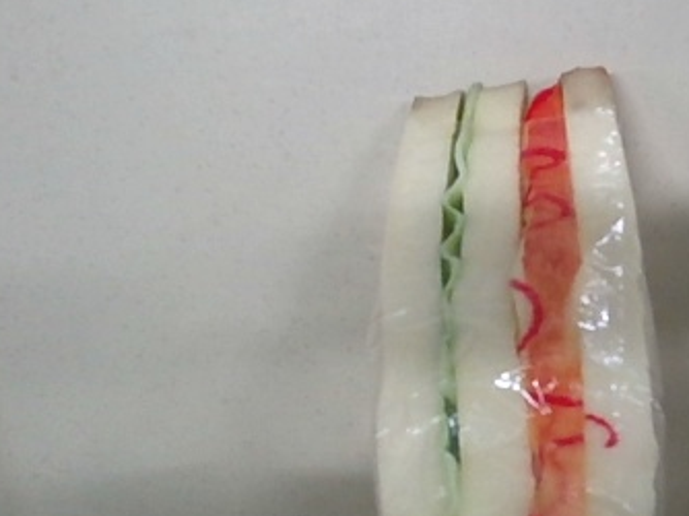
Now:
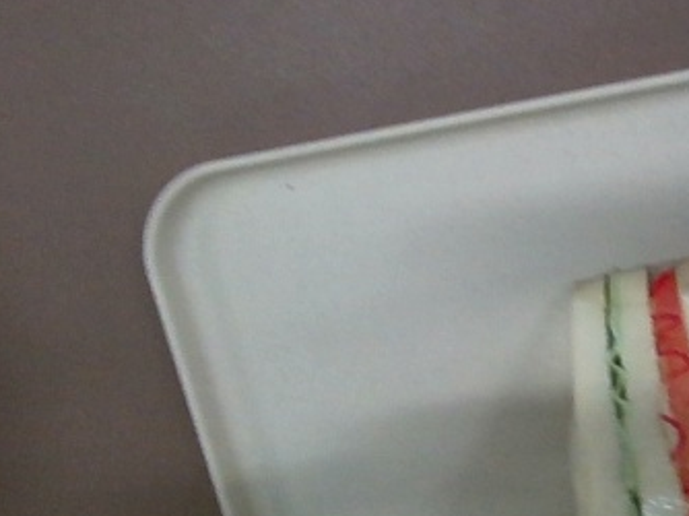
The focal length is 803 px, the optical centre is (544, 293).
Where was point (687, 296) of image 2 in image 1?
[576, 117]
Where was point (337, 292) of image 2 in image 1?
[68, 89]
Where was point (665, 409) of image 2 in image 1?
[517, 272]
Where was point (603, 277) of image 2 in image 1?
[458, 95]
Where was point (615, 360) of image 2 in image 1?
[454, 202]
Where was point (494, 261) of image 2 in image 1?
[300, 58]
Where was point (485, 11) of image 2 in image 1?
out of view
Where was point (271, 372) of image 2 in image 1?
out of view
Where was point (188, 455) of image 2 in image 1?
out of view
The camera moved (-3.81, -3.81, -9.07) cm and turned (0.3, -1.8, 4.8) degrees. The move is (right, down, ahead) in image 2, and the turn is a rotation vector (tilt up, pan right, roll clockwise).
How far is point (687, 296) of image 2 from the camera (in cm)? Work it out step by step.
Same point in image 1: (576, 117)
Lens distortion: small
Without the rotation = (576, 117) rotated by (-0.3, 1.8, -4.8) degrees = (587, 118)
Disparity in y = 118 − 296 = -178 px
Pixels from centre = 118 − 293 = -175 px
Depth = (focal length × move down − pixels from centre × move ahead) ÷ disparity = (803 × (-3.81) − (-175) × (-9.07)) ÷ (-178) = (-3059.43 − 1587.25) ÷ (-178) = -4646.68 ÷ (-178) = 26.1 cm
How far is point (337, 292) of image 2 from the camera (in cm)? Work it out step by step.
Same point in image 1: (68, 89)
Lens distortion: small
Without the rotation = (68, 89) rotated by (-0.3, 1.8, -4.8) degrees = (87, 136)
Disparity in x = 87 − 337 = -250 px
Pixels from centre = 87 − 544 = -457 px
Depth = (focal length × move right − pixels from centre × move ahead) ÷ disparity = (803 × (-3.81) − (-457) × (-9.07)) ÷ (-250) = (-3059.43 − 4144.99) ÷ (-250) = -7204.42 ÷ (-250) = 28.8 cm
